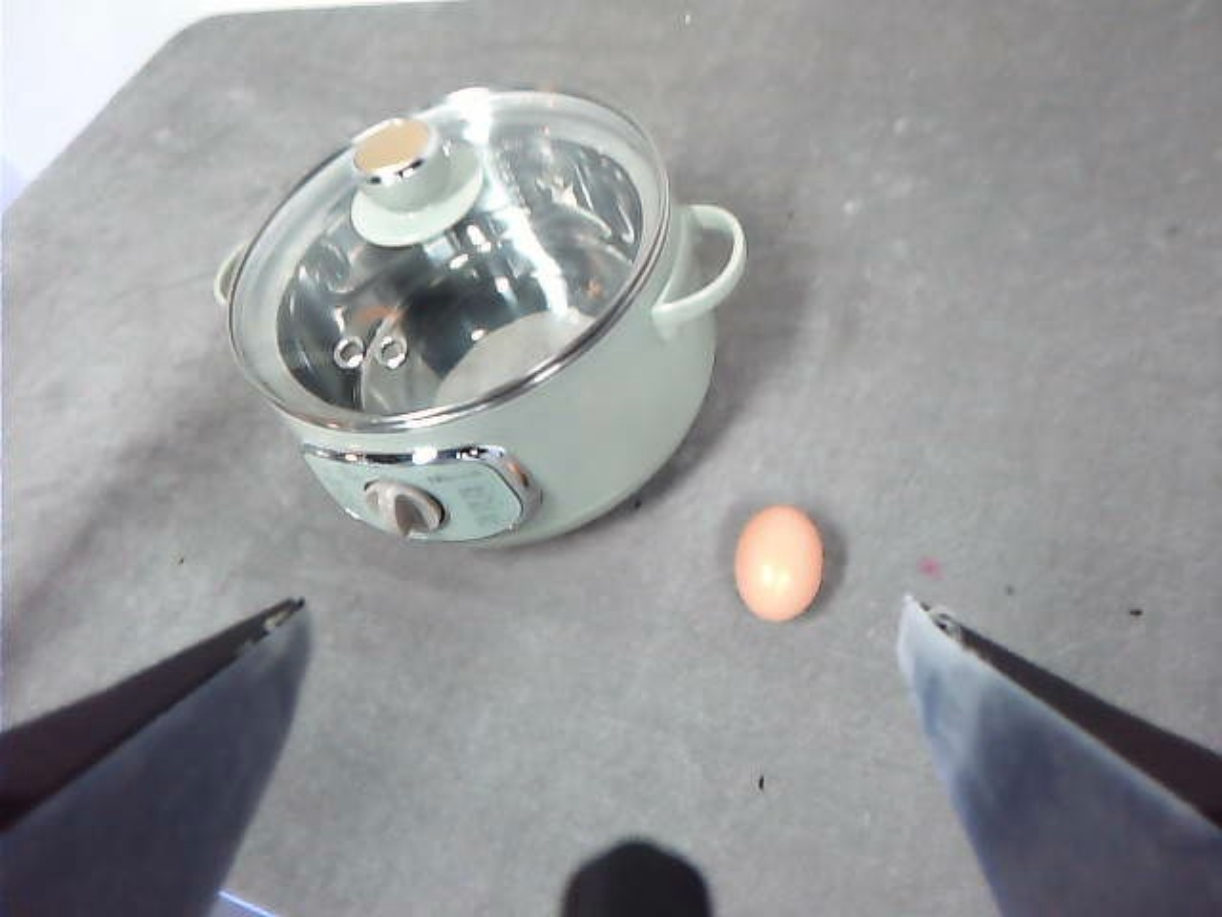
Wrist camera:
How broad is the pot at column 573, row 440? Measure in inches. about 9.4 in
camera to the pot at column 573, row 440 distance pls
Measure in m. about 0.411 m
